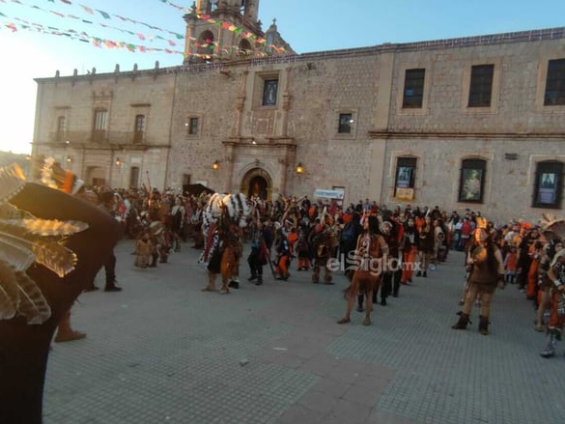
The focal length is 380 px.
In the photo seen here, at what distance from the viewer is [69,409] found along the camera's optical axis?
11.9 feet

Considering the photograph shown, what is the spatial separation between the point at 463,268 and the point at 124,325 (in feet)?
37.2

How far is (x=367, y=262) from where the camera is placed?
659 centimetres

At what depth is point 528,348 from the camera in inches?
221

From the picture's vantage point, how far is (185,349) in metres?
5.00

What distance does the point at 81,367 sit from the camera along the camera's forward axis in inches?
174

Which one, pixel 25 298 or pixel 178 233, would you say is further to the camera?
pixel 178 233

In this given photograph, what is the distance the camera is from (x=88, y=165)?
29.5 m

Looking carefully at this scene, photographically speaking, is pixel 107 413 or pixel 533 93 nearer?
pixel 107 413

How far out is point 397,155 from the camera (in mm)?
18587

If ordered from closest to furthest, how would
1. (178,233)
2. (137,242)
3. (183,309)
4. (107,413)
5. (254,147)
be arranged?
(107,413) < (183,309) < (137,242) < (178,233) < (254,147)

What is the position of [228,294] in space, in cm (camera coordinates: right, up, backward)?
(-107, -169, -800)

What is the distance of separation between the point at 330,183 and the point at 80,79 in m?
21.8

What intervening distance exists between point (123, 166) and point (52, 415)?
2641 cm

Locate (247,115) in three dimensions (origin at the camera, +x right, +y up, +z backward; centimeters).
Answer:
(-197, 581, -2318)

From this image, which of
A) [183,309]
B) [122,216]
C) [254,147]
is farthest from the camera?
[254,147]

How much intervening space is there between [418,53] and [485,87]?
3.70 m

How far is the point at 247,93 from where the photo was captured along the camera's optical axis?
76.2ft

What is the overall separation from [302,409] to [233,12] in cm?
3234

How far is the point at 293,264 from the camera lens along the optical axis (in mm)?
12871

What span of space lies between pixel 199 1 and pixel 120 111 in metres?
11.9

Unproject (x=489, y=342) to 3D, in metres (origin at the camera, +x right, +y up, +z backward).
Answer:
(3.35, -2.11, -5.80)

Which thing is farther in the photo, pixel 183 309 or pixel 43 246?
pixel 183 309
